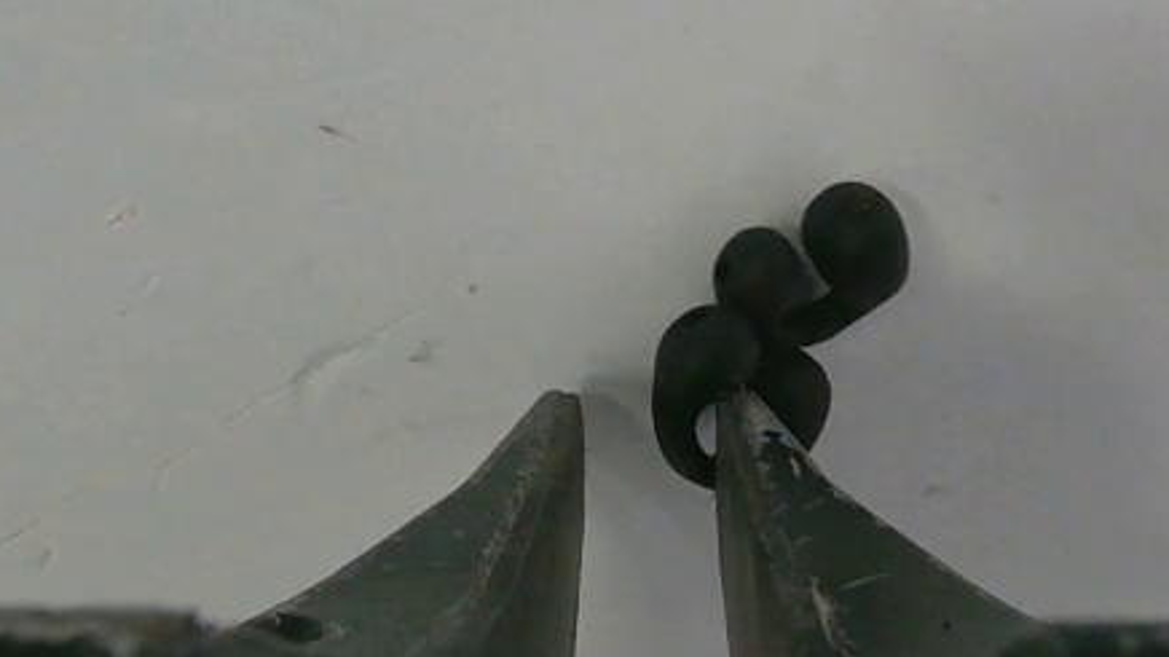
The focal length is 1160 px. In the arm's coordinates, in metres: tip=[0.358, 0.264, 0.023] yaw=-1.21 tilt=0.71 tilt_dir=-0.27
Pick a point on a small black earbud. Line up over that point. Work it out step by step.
Small black earbud: pixel (851, 229)
Where the gripper would land: (624, 394)
Error right in the picture ~ 0.033 m
Error up in the picture ~ 0.020 m
Picture right, in the arm's axes = (cos(yaw), sin(yaw)) = (cos(-1.21), sin(-1.21)) = (0.353, -0.936)
Picture up, in the arm's axes = (-sin(yaw), cos(yaw)) = (0.936, 0.353)
Move = error right * picture right + error up * picture up = 0.033 * (0.353, -0.936) + 0.020 * (0.936, 0.353) = (0.030, -0.024) m
New position = tip + move = (0.358, 0.264) + (0.030, -0.024) = (0.388, 0.240) m
Distance to move = sqrt(0.030**2 + (-0.024)**2) = 0.038 m
Lined up before moving (within 0.02 m)? 0.038 >= 0.02, so no
